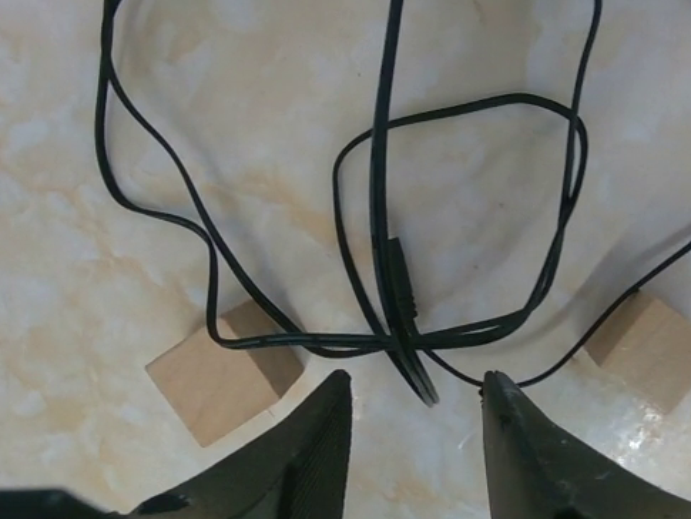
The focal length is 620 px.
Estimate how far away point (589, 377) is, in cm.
20.0
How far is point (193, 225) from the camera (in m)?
0.198
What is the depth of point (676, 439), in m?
0.202
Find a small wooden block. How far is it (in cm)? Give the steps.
Pixel: (644, 347)
Opposite edges: (627, 382), (679, 314)
Size in pixels = sqrt((679 - 627)^2 + (382 - 314)^2) = 86 px
Real size: about 2.4 cm
Distance from the camera = focal length * real size / size in pixels = 620 * 2.4 / 86 = 17.3 cm
